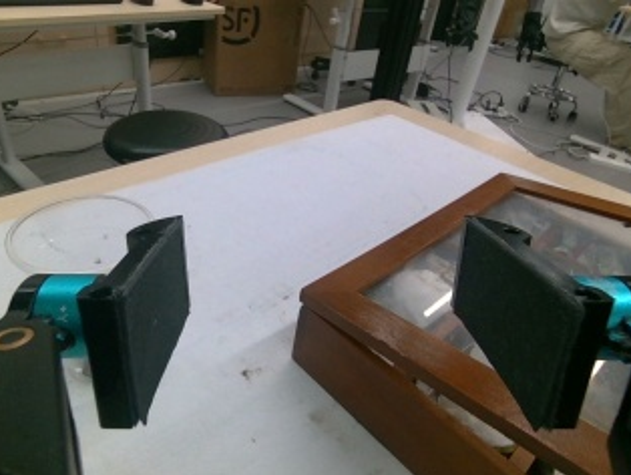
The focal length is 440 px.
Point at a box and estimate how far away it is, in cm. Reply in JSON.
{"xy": [252, 37], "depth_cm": 248.8}
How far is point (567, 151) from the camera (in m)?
2.499
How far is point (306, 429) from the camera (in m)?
0.247
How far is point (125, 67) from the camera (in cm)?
180.8
